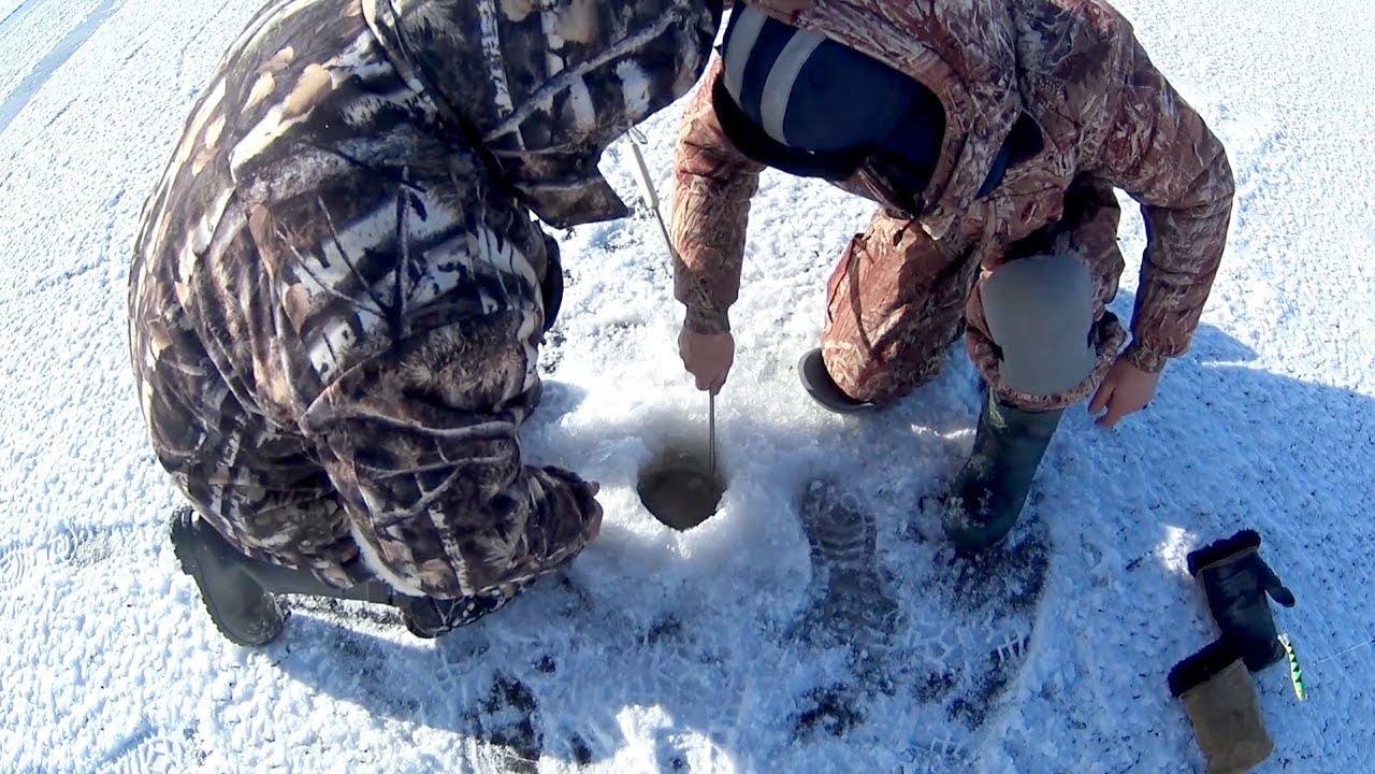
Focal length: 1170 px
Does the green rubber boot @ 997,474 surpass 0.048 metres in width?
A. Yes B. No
A
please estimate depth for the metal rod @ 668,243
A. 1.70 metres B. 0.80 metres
A
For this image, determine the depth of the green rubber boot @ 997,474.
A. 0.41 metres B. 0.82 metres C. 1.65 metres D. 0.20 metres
C
